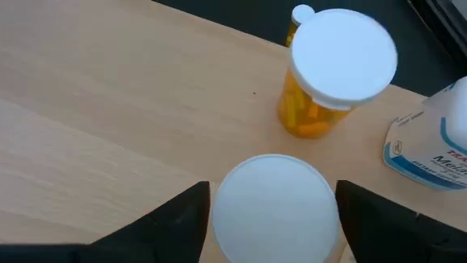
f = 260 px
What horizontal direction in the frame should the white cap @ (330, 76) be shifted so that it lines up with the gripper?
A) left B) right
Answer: A
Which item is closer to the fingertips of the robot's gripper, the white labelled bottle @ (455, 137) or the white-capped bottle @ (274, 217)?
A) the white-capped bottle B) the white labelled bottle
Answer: A
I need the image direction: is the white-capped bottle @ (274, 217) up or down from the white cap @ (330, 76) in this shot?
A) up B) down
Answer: B
